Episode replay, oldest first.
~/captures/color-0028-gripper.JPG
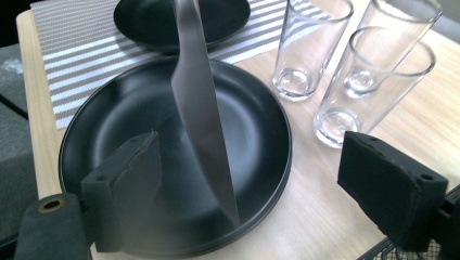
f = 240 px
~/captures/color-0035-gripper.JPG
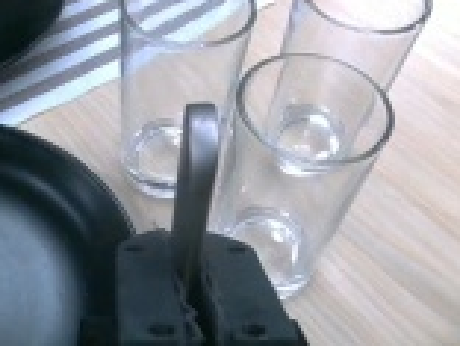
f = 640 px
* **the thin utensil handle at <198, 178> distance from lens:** 9.2 centimetres
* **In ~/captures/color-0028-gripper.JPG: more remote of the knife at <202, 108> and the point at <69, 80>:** the point at <69, 80>
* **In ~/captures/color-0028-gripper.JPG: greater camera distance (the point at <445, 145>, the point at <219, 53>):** the point at <219, 53>
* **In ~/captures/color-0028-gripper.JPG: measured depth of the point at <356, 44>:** 20.7 centimetres
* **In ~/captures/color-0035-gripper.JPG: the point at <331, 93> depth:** 29.7 centimetres
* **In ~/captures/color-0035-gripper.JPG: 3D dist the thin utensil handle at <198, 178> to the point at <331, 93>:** 21.3 centimetres
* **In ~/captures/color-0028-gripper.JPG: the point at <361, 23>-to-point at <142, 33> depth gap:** 10.0 centimetres
